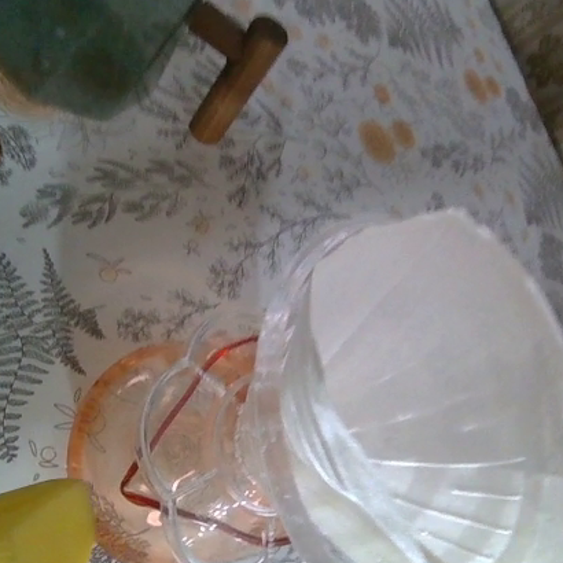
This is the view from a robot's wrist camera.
Q: After flipping this image so left swaps with right, is the pink cup located at (109, 448) on the right or left?
A: left B: right
A: B
Q: After a quarter turn clockwise, is the pink cup located at (109, 448) below or above the filter located at (438, 372)?
A: above B: below
A: A
Q: Would nudging the filter located at (438, 372) rightward in the camera's view give it more room from the dripper located at (287, 427)?
A: no B: yes
A: B
Q: A laser rangefinder at the camera fires one pulse that strikes both the dripper located at (287, 427) and the filter located at (438, 372). Does the reflection off the dripper located at (287, 427) come back later?
A: no B: yes
A: A
